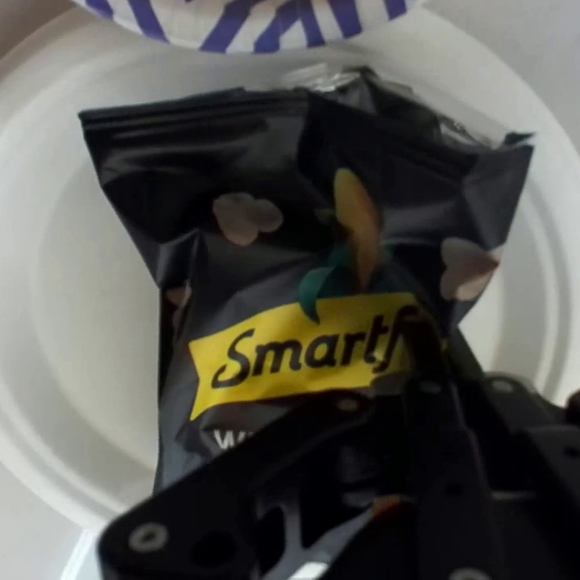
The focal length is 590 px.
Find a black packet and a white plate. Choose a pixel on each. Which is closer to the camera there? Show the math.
Black packet: pixel (214, 162), depth: about 13.8 cm
White plate: pixel (39, 291), depth: about 20.7 cm
Comparison: 13.8 < 20.7
Answer: black packet
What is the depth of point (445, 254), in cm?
13.2
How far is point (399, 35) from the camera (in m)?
0.158
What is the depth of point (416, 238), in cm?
13.1
